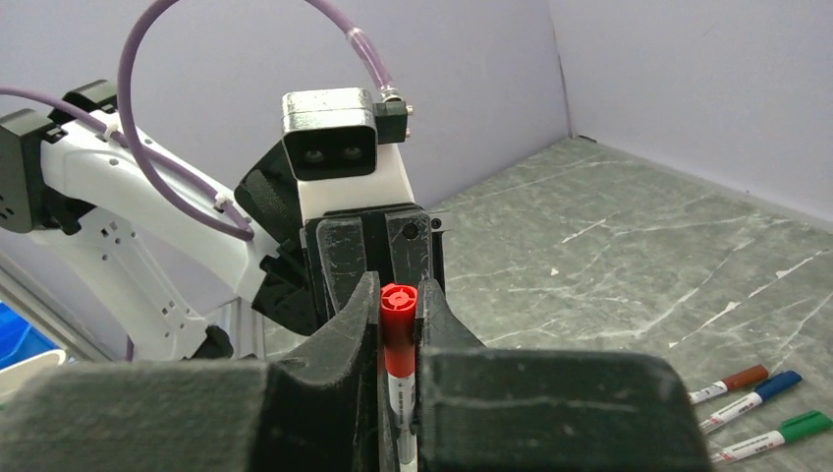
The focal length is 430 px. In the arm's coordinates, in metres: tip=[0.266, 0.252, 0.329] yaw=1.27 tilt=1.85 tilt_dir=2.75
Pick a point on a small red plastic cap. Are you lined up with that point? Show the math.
Small red plastic cap: pixel (397, 294)
Spot straight below the gripper: below the picture
Gap right in the picture ≈ 0.003 m
Gap up in the picture ≈ -0.023 m (measured parallel to the ground, though from here the point appears above the landing spot)
Picture right, in the arm's axes = (cos(yaw), sin(yaw)) = (cos(1.27), sin(1.27)) = (0.296, 0.955)
Picture up, in the arm's axes = (-sin(yaw), cos(yaw)) = (-0.955, 0.296)
Move = gap right × picture right + gap up × picture up = 0.003 × (0.296, 0.955) + (-0.023) × (-0.955, 0.296) = (0.023, -0.004) m
Target = tip + move = (0.266, 0.252) + (0.023, -0.004) = (0.289, 0.248) m
Distance to move = √(0.023² + (-0.004)²) = 0.023 m
Lined up (within 0.02 m)? 0.023 ≥ 0.02, so no
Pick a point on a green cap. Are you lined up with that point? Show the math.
Green cap: pixel (807, 423)
Spot straight below the gripper: below the picture
Gap right in the picture ≈ 0.236 m
Gap up in the picture ≈ 0.094 m
Picture right, in the arm's axes = (cos(yaw), sin(yaw)) = (cos(1.27), sin(1.27)) = (0.296, 0.955)
Picture up, in the arm's axes = (-sin(yaw), cos(yaw)) = (-0.955, 0.296)
Move = gap right × picture right + gap up × picture up = 0.236 × (0.296, 0.955) + 0.094 × (-0.955, 0.296) = (-0.020, 0.253) m
Target = tip + move = (0.266, 0.252) + (-0.020, 0.253) = (0.246, 0.505) m
Distance to move = √((-0.020)² + 0.253²) = 0.254 m
Lined up (within 0.02 m)? 0.254 ≥ 0.02, so no
